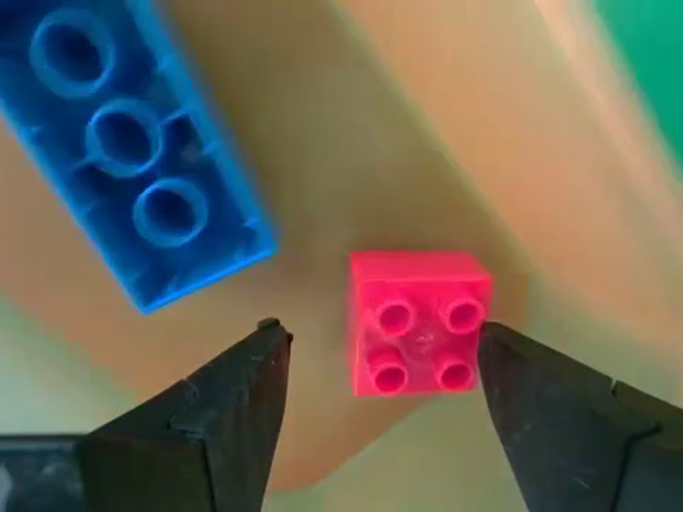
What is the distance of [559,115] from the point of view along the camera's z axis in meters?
0.124

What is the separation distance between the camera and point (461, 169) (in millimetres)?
126

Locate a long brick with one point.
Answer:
[106, 135]

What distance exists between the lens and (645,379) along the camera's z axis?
0.514ft

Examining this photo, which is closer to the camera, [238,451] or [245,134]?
[238,451]

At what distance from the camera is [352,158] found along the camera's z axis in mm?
122

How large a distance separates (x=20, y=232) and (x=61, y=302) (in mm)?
21

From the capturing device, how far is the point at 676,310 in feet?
0.486

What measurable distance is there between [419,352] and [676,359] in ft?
0.346

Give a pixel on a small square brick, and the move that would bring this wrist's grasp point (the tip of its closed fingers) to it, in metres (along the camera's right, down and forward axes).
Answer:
(419,322), offset (0.008, -0.004, 0.001)

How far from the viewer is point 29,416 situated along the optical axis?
0.138 meters

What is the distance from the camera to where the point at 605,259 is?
0.140 m

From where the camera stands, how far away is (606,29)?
0.117 metres

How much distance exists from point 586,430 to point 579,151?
8.8 centimetres

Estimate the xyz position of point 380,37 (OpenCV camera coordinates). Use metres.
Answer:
(0.010, -0.053, 0.113)

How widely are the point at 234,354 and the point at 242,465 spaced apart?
20 millimetres

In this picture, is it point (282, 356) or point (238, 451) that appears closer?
point (238, 451)

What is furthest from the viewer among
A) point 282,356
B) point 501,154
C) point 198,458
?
point 501,154

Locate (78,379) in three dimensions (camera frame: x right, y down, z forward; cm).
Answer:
(-7.8, 3.7, 13.6)
